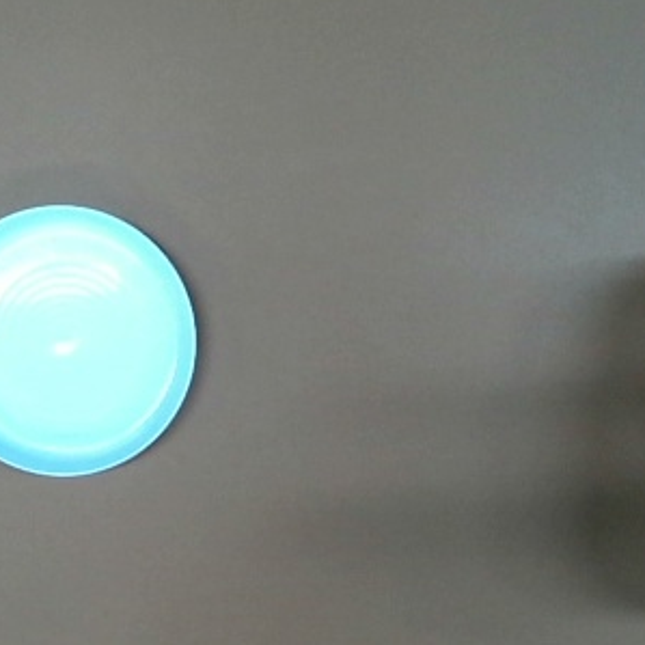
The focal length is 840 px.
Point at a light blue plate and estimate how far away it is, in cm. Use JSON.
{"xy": [61, 316], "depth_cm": 58.4}
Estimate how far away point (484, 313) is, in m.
0.58
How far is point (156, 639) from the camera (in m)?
0.61
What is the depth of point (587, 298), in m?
0.58
